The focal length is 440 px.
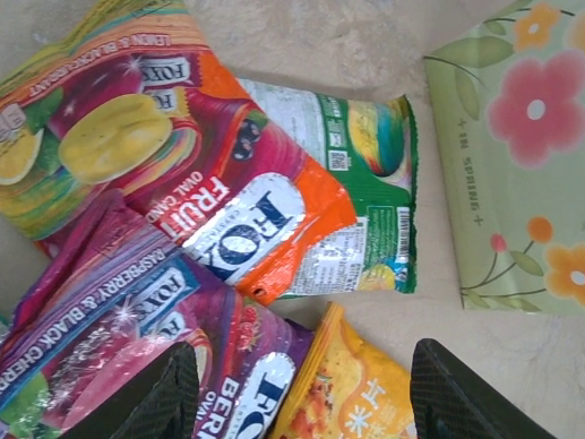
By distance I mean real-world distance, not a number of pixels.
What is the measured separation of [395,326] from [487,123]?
6.05 inches

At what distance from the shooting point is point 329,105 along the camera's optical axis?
26.6cm

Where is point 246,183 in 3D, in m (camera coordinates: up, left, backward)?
(0.017, 0.023, -0.216)

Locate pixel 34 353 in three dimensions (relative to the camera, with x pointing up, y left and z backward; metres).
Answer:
(-0.048, 0.092, -0.159)

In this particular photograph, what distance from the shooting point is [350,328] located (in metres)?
0.27

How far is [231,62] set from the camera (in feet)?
0.89

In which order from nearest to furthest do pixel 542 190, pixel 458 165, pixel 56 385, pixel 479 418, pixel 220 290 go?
pixel 479 418, pixel 56 385, pixel 220 290, pixel 542 190, pixel 458 165

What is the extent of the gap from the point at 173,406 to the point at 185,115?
158 millimetres

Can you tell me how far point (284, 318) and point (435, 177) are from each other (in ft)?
0.56

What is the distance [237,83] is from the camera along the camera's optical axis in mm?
234

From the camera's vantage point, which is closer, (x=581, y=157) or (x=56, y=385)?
(x=56, y=385)

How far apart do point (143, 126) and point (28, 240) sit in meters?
0.08

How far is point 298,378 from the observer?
245 millimetres

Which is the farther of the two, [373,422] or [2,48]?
[373,422]

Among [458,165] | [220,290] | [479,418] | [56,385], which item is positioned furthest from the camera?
[458,165]

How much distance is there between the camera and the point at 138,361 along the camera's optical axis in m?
0.18

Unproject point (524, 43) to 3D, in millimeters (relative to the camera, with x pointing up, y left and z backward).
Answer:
(111, -146, -271)

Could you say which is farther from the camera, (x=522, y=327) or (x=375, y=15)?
(x=522, y=327)

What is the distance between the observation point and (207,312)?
0.644 feet

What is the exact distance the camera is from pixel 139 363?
0.577ft

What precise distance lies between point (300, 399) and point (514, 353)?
224 millimetres

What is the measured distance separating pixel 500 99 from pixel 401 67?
0.09m

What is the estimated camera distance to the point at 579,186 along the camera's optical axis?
0.806ft
